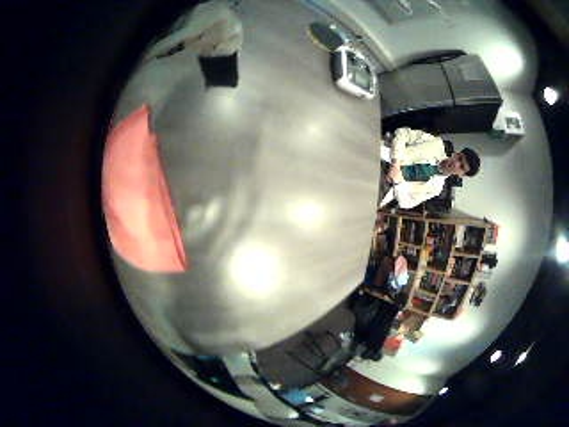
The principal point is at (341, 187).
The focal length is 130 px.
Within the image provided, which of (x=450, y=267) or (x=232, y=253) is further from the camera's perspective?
(x=450, y=267)

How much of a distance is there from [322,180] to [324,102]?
0.663 ft

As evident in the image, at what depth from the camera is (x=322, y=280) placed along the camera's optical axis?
0.32 meters

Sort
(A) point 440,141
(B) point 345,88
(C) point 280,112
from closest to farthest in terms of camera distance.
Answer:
(C) point 280,112 < (B) point 345,88 < (A) point 440,141

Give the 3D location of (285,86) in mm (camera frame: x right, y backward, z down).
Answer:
(-119, -226, -216)

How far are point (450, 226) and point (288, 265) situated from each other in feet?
6.43

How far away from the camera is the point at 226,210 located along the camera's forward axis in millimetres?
170

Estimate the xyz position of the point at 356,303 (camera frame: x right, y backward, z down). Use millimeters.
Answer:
(220, -1560, 1685)

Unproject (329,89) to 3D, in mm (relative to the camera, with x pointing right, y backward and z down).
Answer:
(-32, -315, -270)

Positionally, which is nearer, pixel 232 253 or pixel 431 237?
pixel 232 253

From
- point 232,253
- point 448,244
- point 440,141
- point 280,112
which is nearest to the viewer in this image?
point 232,253

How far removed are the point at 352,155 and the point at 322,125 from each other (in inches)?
5.12

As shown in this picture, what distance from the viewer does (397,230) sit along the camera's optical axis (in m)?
1.76

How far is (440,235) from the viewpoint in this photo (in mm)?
1490

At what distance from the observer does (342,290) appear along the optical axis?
37.9cm

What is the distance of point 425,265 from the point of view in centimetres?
144.5

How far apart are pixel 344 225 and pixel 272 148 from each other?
0.27 m

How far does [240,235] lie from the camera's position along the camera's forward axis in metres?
0.19

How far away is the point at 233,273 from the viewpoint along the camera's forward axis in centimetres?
16.8

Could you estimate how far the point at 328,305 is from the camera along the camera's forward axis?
13.17 inches

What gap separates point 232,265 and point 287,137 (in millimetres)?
261

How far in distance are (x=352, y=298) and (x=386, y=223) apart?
1317 millimetres
